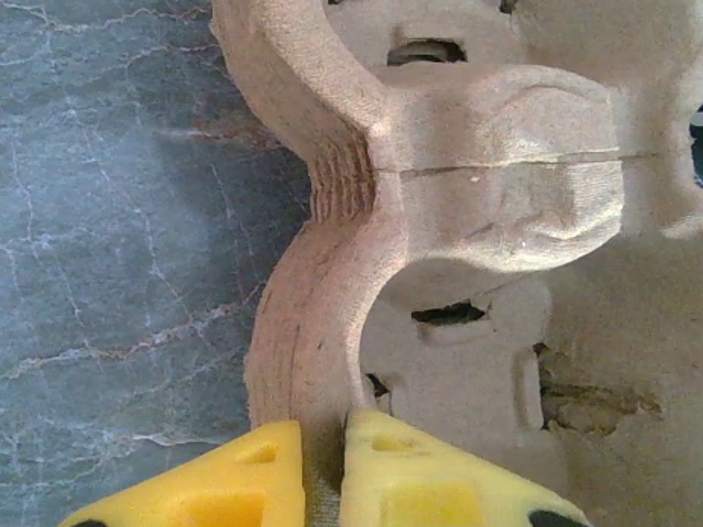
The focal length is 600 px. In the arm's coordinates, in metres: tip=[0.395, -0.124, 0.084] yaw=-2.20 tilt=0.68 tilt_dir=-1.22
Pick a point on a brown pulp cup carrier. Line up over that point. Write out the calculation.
Brown pulp cup carrier: pixel (483, 43)
Going straight down, the gripper lands at: (228, 382)
Error right in the image ≈ 0.053 m
Error up in the image ≈ 0.083 m
Image right, in the arm's axes = (cos(yaw), sin(yaw)) = (cos(-2.20), sin(-2.20)) = (-0.589, -0.808)
Image up, in the arm's axes = (-sin(yaw), cos(yaw)) = (0.808, -0.589)
Move = error right × image right + error up × image up = 0.053 × (-0.589, -0.808) + 0.083 × (0.808, -0.589) = (0.036, -0.092) m
Target = tip + move = (0.395, -0.124) + (0.036, -0.092) = (0.431, -0.216) m
Length of the move = √(0.036² + (-0.092)²) = 0.099 m
Lined up before moving (within 0.02 m)? 0.099 ≥ 0.02, so no
